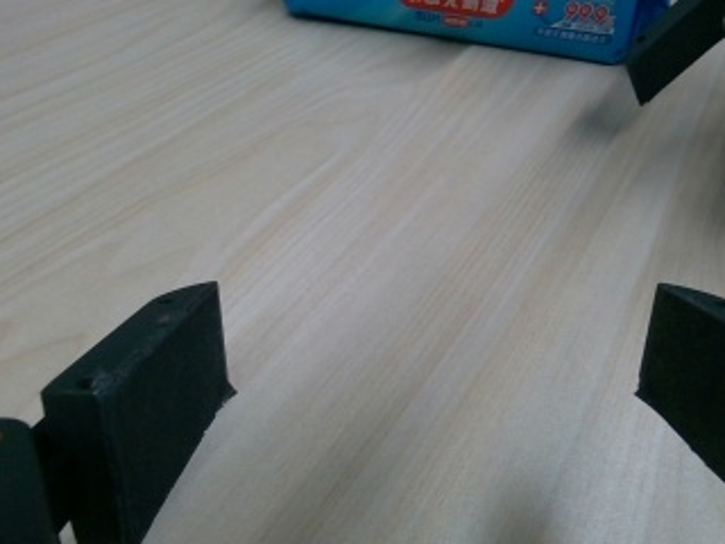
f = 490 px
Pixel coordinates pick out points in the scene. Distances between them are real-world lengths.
If I drew a straight line from the spot at pixel x=37, y=361 to the spot at pixel x=32, y=286, how long would it be?
=> Taking depth into account, the spot at pixel x=37, y=361 and the spot at pixel x=32, y=286 are 0.029 m apart.
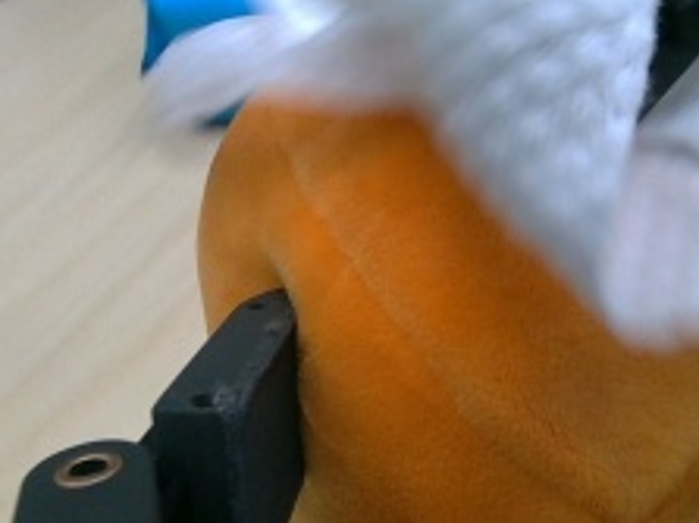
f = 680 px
If I drew a straight line from the spot at pixel x=521, y=383 to the spot at pixel x=130, y=1, how long would it be?
=> Taking depth into account, the spot at pixel x=521, y=383 and the spot at pixel x=130, y=1 are 0.469 m apart.
